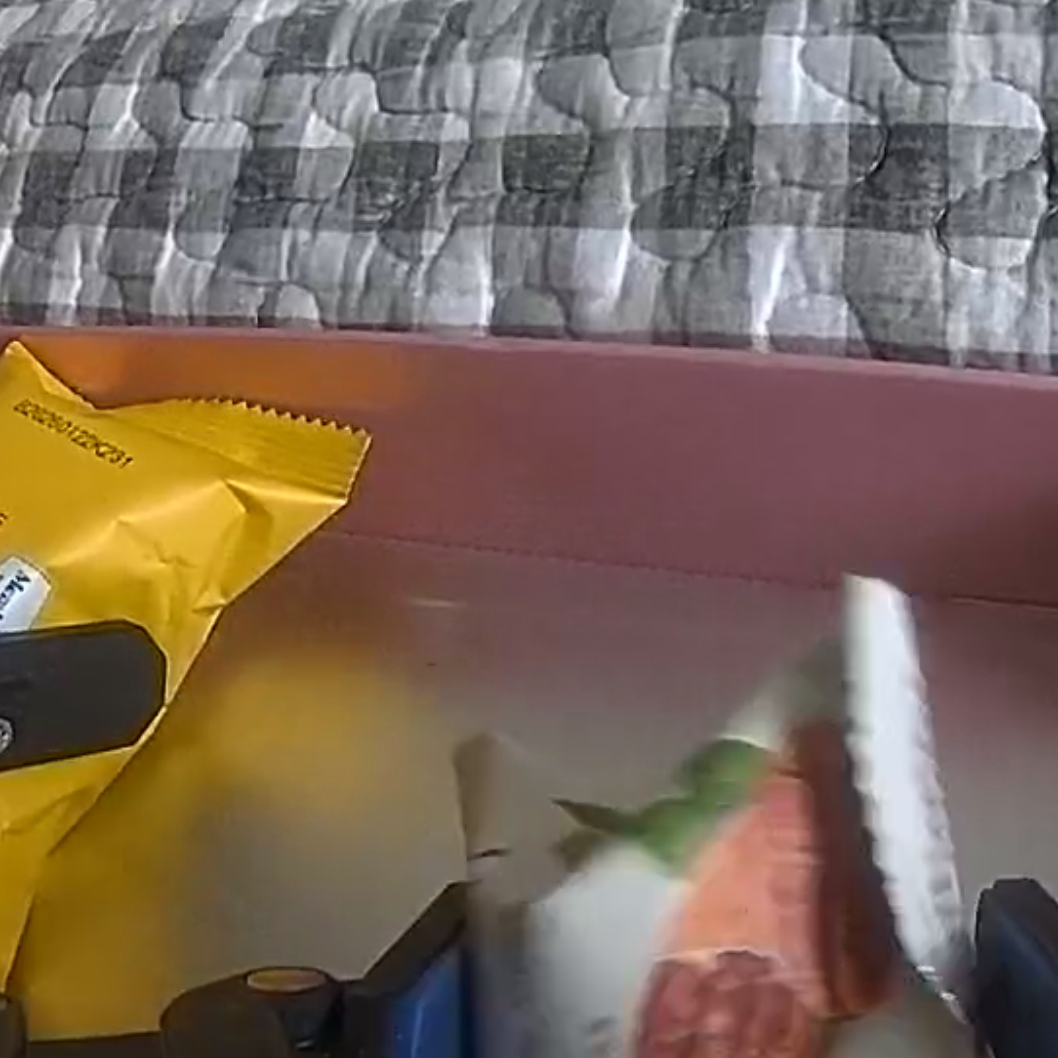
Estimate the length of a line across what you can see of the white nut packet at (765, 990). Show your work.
Actual size ≈ 4.1 cm
Edge pixels: (478, 1053), (966, 947)
Size in pixels = √((966 - 478)² + (1053 - 947)²) = 499 px
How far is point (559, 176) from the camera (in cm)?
23.8
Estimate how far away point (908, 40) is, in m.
0.22
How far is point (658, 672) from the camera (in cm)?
21.7
